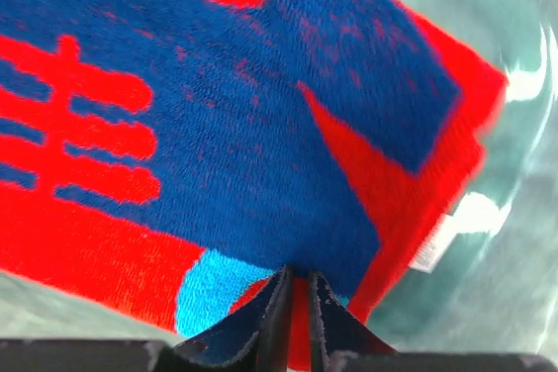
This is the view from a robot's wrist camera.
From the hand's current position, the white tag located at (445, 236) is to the right.
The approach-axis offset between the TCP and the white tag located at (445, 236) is 0.03 m.
